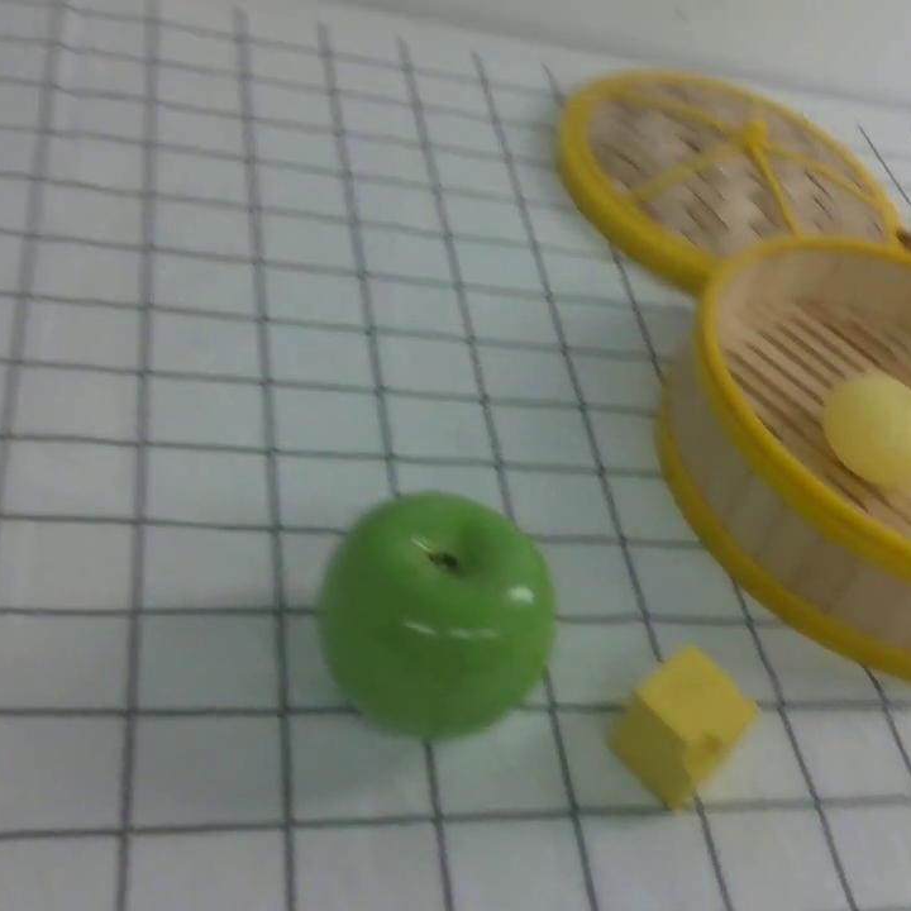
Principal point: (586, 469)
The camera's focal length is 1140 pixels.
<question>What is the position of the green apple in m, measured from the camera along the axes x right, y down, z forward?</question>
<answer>(-0.047, 0.037, 0.360)</answer>
